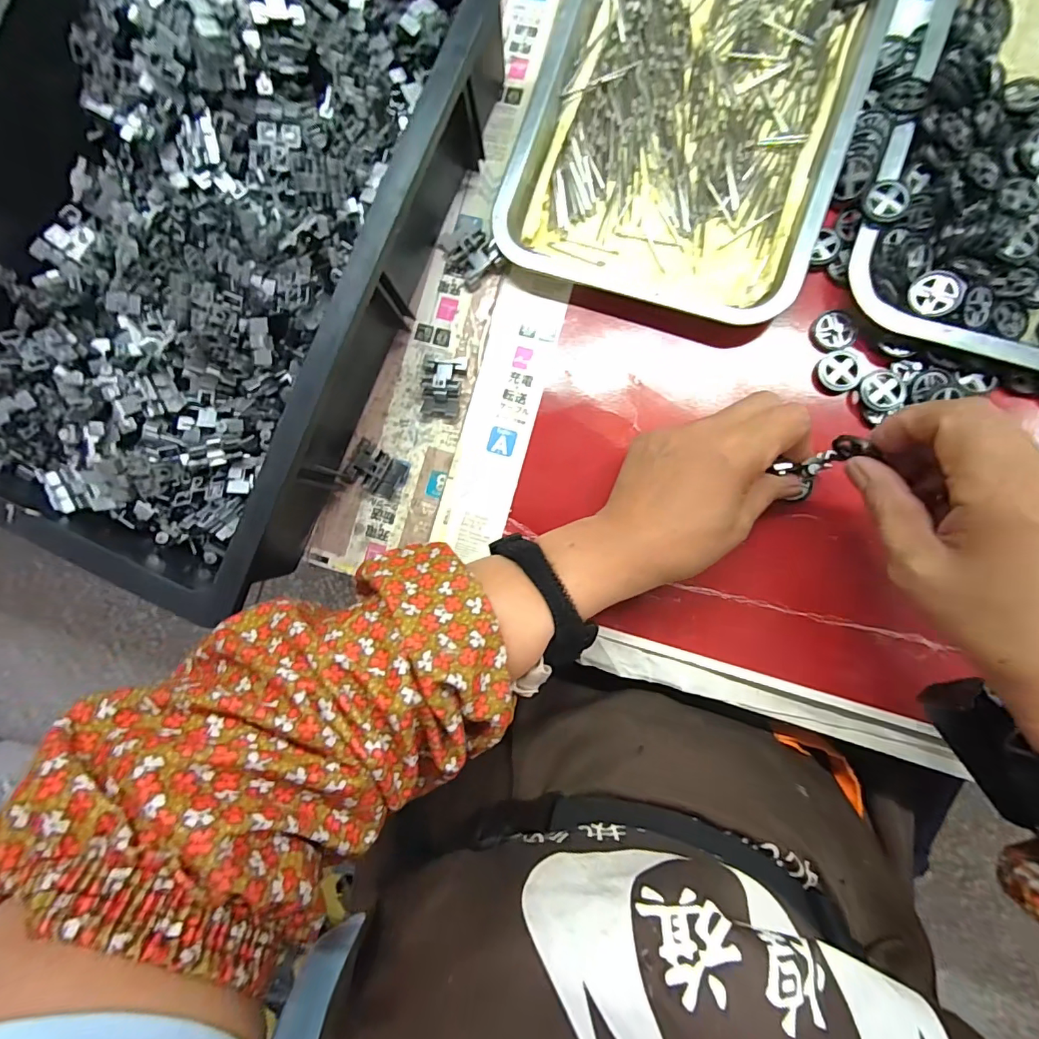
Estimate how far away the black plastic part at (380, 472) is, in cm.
35.5
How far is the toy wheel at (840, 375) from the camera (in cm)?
32.2
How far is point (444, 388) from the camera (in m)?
0.345
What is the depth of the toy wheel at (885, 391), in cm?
31.4
